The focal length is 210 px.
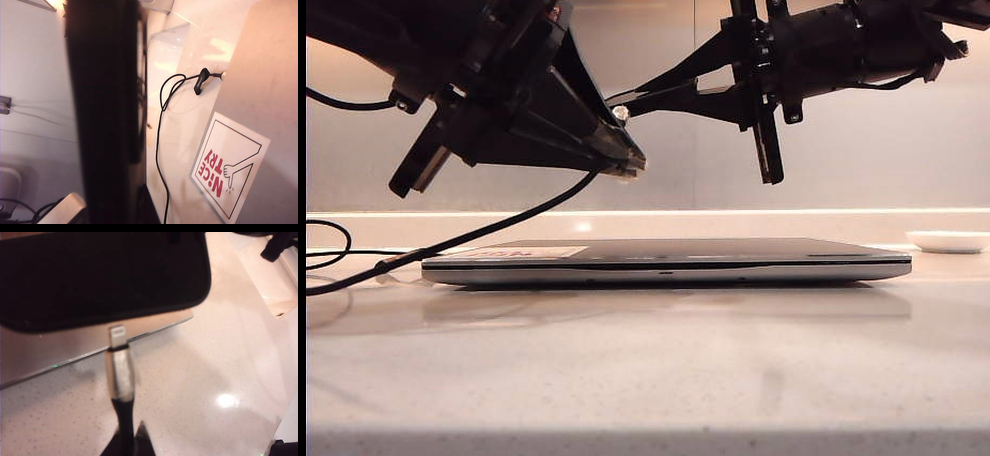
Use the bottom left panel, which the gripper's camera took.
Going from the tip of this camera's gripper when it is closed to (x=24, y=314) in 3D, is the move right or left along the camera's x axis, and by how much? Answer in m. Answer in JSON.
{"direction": "left", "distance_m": 0.024}

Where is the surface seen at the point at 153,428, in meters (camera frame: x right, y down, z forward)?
(0.001, 0.077, 0.195)

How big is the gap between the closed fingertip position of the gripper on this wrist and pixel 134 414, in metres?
0.097

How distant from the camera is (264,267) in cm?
64.8

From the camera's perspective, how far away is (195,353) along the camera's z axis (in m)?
0.273

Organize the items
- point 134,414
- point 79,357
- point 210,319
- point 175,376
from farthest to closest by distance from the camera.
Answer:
point 210,319 > point 175,376 > point 134,414 > point 79,357

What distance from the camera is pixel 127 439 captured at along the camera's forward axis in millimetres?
87

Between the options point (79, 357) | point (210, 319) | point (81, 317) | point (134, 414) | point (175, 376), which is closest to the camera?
point (81, 317)

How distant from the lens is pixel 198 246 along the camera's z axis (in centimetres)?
8.4

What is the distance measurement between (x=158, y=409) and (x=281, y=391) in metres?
0.277

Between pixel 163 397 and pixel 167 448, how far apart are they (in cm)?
4.6

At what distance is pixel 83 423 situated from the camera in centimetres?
16.1

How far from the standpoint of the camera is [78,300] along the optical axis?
61 millimetres

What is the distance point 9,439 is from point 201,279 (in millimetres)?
146

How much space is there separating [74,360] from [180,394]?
122mm

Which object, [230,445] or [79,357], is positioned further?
[230,445]

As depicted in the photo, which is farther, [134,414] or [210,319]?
[210,319]

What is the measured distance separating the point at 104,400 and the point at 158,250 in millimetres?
136

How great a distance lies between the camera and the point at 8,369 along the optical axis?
13.0 centimetres

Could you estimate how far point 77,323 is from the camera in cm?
6.1

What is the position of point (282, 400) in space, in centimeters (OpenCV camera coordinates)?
(22.1, 9.5, 36.2)

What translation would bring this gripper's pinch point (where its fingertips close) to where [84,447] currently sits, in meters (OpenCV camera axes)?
(-0.041, 0.037, 0.059)

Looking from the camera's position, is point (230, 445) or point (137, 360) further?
point (230, 445)

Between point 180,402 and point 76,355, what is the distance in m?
0.122

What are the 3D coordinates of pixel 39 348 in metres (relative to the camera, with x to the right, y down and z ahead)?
(-0.078, 0.003, 0.146)

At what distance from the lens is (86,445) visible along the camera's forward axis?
15.6 cm

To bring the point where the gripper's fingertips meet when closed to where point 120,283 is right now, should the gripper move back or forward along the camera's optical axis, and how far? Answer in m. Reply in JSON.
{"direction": "back", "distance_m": 0.028}
